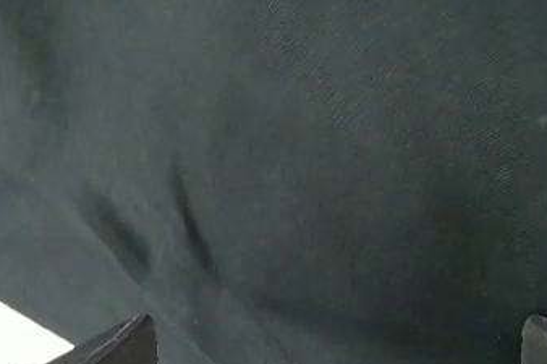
[request] I want to know how far the black cloth at (340, 115) is from the camera. Answer in cm. No need to be exact.
[reply] 15
